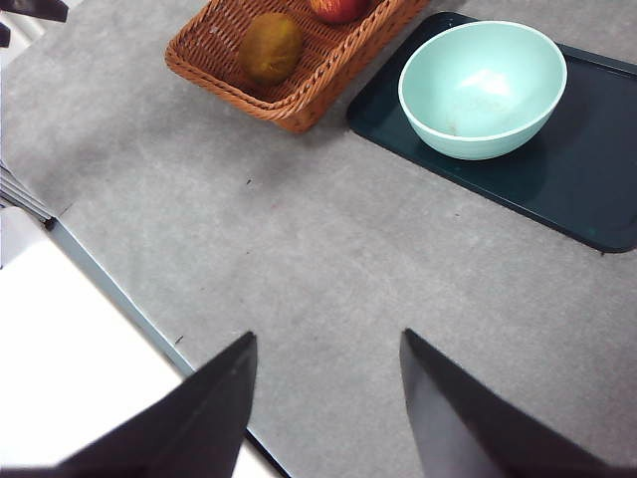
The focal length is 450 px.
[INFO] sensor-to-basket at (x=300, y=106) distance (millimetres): 378
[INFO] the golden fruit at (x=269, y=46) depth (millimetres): 437
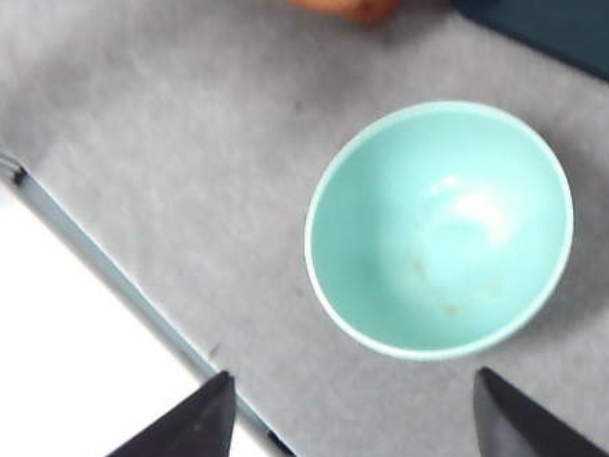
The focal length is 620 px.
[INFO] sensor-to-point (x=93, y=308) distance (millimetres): 413
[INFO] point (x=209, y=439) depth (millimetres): 105
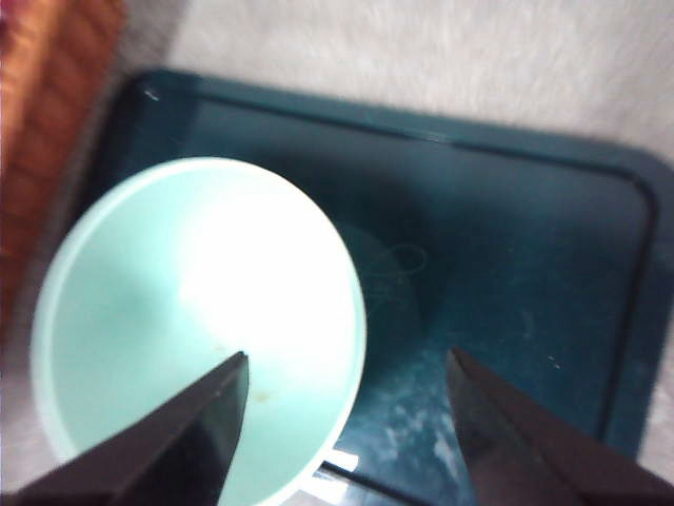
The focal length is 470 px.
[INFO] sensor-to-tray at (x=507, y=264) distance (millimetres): 189
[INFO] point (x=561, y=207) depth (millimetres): 187
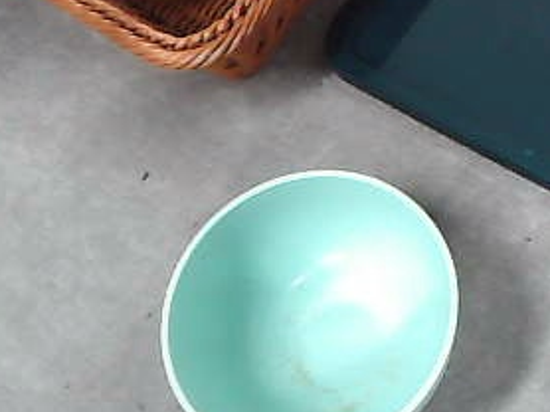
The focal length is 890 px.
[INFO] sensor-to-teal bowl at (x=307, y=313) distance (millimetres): 401
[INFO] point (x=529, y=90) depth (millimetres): 413
